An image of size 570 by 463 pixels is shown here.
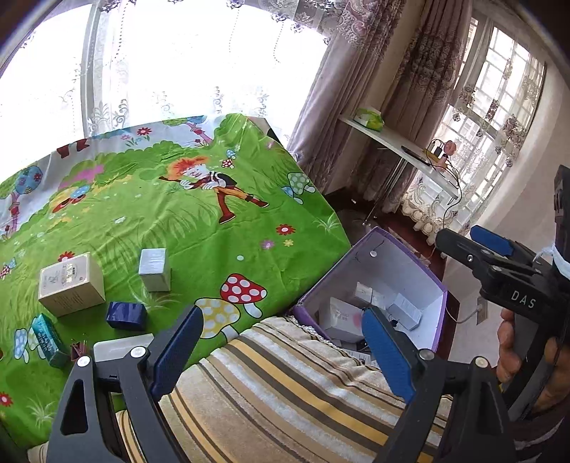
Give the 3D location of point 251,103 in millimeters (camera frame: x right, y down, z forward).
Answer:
(-120, -584, 756)

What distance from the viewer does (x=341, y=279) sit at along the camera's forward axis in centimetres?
49.1

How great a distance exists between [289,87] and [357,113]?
1.169 feet

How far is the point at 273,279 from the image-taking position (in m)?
0.320

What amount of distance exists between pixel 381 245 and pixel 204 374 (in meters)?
0.461

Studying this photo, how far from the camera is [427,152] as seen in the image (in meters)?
1.078

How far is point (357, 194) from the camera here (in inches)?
67.88

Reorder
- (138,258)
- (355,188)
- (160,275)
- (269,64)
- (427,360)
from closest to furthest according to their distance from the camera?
(427,360) → (160,275) → (138,258) → (269,64) → (355,188)

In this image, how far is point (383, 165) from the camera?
4.745 ft

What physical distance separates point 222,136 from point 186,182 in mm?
196

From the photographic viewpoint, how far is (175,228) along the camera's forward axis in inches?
13.24

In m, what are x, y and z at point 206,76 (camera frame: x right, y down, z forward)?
(-0.251, -0.574, 0.545)

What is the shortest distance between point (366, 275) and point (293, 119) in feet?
2.808

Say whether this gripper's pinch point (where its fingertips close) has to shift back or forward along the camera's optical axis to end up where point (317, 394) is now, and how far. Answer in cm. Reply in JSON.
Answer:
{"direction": "forward", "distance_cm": 2.0}

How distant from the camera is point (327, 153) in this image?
109.8cm

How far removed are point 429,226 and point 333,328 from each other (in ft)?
5.139

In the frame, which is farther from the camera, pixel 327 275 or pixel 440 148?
pixel 440 148

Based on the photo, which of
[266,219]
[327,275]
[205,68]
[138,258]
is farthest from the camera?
[205,68]

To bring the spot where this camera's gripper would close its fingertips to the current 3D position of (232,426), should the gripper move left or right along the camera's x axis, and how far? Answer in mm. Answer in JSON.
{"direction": "left", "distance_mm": 36}

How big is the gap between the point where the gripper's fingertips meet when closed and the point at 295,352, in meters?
0.098

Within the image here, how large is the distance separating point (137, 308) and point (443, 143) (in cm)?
158.6

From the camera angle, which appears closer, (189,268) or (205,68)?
(189,268)

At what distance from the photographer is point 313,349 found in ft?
0.683

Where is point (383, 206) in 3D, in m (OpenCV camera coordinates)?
(0.835, -0.326, 1.633)

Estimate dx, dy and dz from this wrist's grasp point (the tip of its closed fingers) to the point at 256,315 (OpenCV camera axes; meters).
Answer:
(-0.031, 0.055, 0.145)

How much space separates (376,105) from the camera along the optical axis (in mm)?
1126

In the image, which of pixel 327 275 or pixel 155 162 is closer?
pixel 327 275
